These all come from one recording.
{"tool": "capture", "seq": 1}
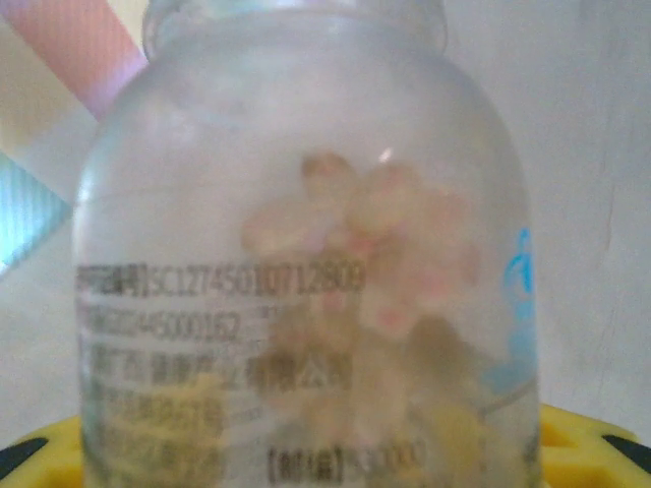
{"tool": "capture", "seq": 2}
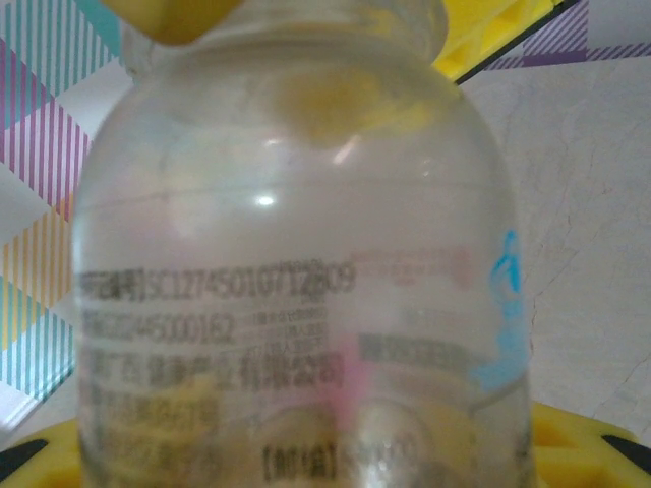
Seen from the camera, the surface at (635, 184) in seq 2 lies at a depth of 373 millimeters.
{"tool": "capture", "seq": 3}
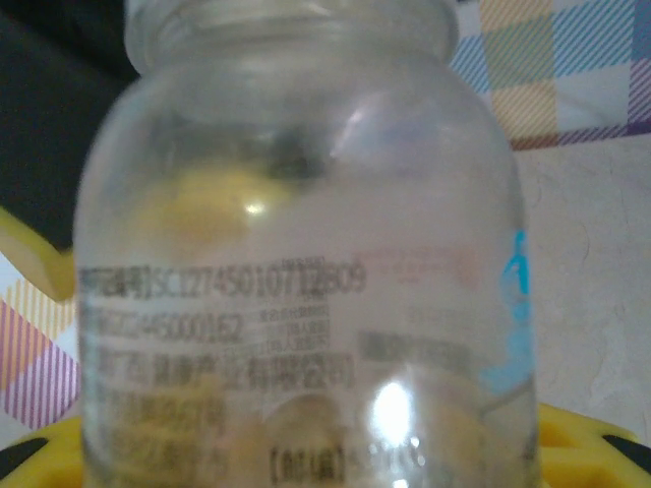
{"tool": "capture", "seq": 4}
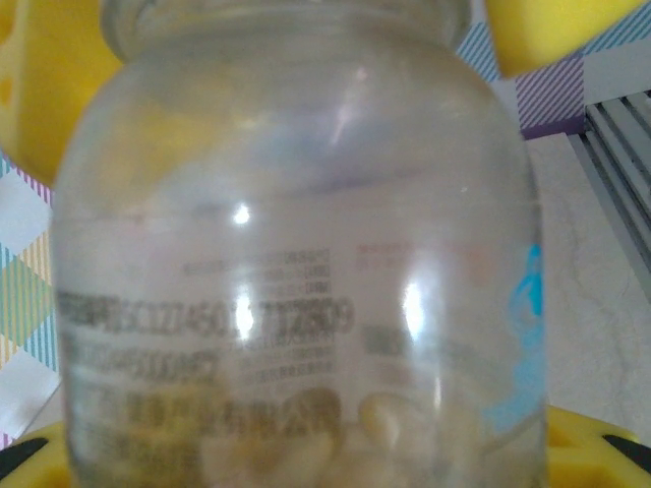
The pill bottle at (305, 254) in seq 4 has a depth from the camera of 47 millimeters.
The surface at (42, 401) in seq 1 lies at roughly 323 millimeters from the camera.
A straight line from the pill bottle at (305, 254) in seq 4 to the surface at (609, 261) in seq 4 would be 435 millimeters long.
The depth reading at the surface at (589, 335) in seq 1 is 244 millimeters.
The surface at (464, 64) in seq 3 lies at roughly 608 millimeters from the camera.
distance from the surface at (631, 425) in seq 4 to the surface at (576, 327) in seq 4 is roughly 88 millimeters
